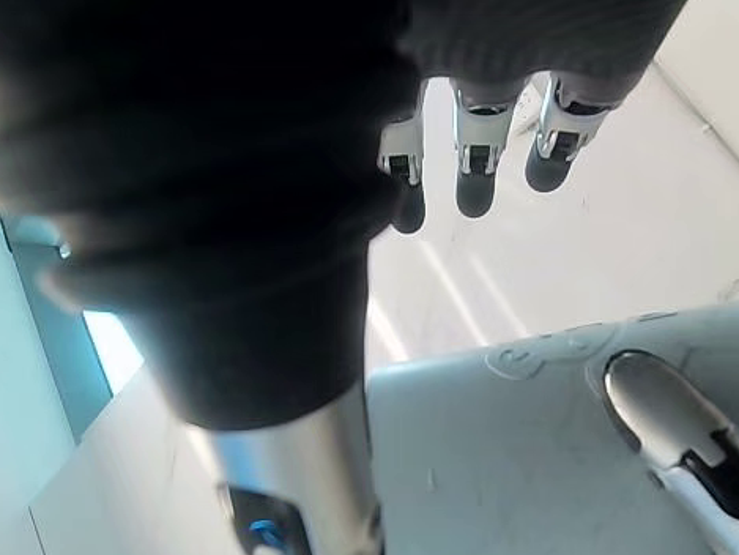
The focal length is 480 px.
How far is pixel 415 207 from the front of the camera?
17.9 cm

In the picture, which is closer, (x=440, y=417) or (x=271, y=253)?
(x=271, y=253)

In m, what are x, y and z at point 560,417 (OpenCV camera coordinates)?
(0.041, 0.030, 0.097)

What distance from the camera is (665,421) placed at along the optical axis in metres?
0.089

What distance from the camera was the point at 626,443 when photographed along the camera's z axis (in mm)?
91

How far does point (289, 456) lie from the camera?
70mm

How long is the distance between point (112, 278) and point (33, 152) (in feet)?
0.050

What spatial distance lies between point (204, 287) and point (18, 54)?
0.092 feet

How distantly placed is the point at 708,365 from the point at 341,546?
8.5 cm

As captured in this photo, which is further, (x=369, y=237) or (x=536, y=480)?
(x=536, y=480)

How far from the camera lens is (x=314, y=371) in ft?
0.228

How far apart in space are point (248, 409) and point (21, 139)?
0.041 m

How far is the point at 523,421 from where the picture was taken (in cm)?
10.1

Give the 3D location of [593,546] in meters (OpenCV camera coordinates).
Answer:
(0.048, 0.057, 0.093)

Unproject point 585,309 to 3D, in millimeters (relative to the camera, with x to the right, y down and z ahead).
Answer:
(345, 51, 741)

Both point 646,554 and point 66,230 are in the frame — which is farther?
point 646,554

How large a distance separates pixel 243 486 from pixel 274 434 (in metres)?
0.011

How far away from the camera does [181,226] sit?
0.190 feet

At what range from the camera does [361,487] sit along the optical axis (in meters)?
0.078

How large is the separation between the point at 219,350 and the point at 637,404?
3.21 inches

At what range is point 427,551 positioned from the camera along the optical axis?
10.7 cm
